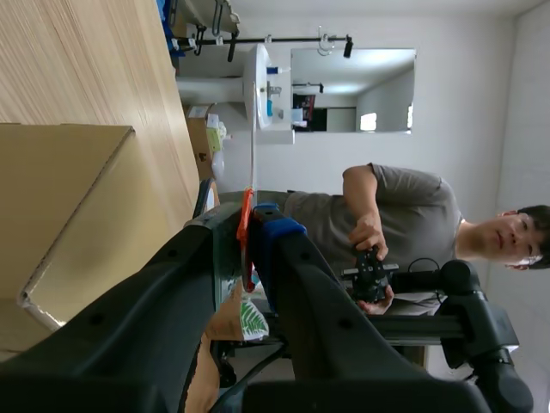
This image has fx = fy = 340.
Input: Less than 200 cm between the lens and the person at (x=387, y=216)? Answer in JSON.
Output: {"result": true}
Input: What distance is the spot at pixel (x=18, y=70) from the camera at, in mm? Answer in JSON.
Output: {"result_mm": 220}
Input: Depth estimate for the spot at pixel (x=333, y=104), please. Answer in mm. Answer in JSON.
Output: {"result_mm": 2665}
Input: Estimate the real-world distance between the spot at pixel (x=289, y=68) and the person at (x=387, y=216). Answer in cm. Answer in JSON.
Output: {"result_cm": 177.5}
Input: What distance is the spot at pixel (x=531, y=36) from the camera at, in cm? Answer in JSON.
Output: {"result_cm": 213.6}
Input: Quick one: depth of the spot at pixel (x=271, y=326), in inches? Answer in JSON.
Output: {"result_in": 34.5}
